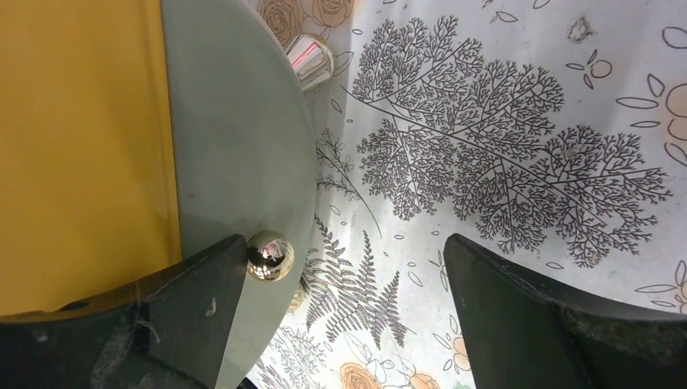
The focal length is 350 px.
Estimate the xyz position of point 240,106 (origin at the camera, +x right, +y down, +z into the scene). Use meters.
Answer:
(-0.036, -0.031, 0.117)

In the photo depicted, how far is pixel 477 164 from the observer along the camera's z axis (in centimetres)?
14.4

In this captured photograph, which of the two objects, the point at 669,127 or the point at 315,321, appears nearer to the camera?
the point at 669,127

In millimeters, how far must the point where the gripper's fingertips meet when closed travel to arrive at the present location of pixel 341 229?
58

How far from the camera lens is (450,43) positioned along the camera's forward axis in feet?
0.45

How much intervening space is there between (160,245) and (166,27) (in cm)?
6.4

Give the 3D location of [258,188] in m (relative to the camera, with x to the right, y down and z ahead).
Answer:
(-0.034, -0.004, 0.137)

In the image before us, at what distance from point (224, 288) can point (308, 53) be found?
11.6 centimetres

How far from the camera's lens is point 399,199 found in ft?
0.57

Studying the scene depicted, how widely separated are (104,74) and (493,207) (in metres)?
0.14

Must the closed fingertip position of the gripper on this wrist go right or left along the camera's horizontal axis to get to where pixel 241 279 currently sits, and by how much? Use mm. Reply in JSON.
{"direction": "left", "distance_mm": 42}

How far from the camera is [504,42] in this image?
0.410ft

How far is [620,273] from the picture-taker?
0.400 feet

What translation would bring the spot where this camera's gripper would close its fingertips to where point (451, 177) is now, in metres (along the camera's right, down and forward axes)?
(0.047, -0.028, 0.004)

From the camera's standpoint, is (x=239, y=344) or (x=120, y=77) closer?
(x=120, y=77)

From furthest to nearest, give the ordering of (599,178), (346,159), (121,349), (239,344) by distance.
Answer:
(346,159)
(239,344)
(599,178)
(121,349)

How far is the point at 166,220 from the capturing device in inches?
4.35

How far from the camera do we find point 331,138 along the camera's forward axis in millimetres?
192

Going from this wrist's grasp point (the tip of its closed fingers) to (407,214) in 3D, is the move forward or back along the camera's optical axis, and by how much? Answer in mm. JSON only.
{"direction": "forward", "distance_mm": 24}

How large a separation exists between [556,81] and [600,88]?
13 mm

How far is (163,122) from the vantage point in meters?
0.10

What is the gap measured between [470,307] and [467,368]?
7.8 cm

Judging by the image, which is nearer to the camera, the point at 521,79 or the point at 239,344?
the point at 521,79

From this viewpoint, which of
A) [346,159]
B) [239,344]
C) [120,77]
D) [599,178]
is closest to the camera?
[120,77]

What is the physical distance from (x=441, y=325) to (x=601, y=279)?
0.08m

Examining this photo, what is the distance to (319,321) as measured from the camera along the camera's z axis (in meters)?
0.25

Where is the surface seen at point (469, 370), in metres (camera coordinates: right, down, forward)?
(0.062, 0.087, 0.176)
